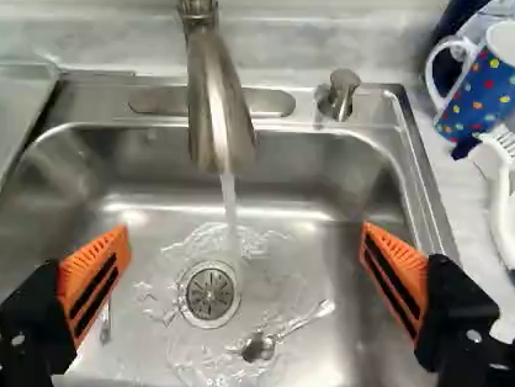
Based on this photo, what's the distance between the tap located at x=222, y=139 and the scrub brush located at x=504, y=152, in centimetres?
Best guess: 35.6 cm.
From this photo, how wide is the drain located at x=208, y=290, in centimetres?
Maybe 9.7 cm.
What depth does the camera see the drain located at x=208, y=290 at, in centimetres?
Roughly 50.3 cm.
